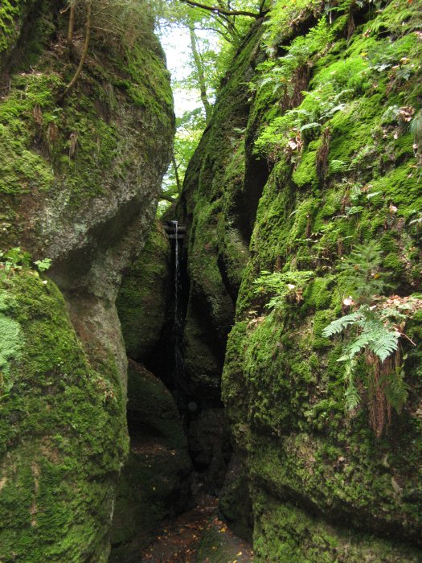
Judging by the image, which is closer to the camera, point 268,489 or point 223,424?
point 268,489

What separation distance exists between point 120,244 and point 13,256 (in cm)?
289

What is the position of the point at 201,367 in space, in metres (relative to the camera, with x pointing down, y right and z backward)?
(2.21, -0.25, -10.39)

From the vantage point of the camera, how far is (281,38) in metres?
7.35

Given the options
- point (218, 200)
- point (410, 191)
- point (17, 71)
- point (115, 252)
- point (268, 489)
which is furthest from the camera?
point (218, 200)

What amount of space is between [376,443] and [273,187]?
4.14m

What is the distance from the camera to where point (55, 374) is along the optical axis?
4.68 metres

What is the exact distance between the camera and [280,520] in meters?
4.70

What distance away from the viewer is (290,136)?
5723mm

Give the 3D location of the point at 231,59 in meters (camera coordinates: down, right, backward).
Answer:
(-7.33, 0.66, -13.34)

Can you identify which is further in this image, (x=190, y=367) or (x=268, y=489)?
(x=190, y=367)

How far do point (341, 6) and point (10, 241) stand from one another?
5524mm

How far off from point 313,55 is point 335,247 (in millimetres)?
3459

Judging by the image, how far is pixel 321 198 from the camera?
4.90 meters

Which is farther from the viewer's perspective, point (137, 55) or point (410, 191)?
point (137, 55)

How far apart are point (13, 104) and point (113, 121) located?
1806 millimetres

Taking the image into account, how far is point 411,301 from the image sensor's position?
135 inches

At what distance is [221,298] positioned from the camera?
9742 millimetres

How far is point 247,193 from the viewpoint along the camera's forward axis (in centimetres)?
845

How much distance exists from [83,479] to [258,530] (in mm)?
2285

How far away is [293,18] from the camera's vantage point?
22.7 ft

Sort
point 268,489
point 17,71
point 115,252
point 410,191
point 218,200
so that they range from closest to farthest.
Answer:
point 410,191, point 268,489, point 17,71, point 115,252, point 218,200

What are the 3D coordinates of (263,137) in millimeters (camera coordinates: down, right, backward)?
(-2231, 812, -6266)
